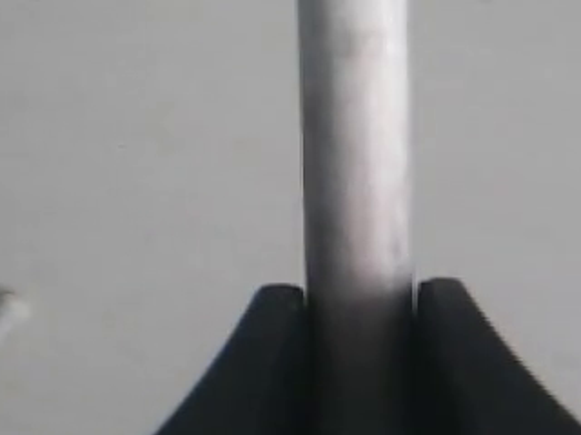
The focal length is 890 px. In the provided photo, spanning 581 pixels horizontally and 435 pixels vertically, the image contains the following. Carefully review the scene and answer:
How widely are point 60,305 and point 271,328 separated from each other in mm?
303

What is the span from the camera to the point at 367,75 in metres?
0.099

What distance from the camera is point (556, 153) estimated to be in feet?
1.276

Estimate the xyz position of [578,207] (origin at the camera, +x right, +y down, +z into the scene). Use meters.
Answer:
(0.126, -0.004, 0.388)

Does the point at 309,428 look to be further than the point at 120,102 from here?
No

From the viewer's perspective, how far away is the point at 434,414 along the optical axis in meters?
0.096

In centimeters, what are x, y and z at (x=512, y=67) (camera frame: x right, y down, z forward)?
(9.9, -6.6, 39.1)

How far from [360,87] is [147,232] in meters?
0.300

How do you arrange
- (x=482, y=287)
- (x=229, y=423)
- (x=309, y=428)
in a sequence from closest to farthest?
1. (x=229, y=423)
2. (x=309, y=428)
3. (x=482, y=287)

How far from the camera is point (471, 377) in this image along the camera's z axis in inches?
3.61

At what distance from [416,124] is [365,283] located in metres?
0.293

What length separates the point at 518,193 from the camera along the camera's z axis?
388mm

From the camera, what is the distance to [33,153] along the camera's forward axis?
393 mm

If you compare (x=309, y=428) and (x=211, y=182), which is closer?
(x=309, y=428)

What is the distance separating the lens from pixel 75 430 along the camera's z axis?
0.388m

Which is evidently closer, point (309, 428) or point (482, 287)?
point (309, 428)

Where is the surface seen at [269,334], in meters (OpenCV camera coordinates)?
(-0.002, 0.013, 0.103)

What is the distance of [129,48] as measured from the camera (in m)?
0.394

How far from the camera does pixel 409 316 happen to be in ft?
0.360

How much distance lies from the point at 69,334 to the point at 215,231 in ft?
0.238

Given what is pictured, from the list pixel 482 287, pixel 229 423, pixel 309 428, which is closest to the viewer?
pixel 229 423

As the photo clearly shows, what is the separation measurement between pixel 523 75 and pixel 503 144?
33 millimetres
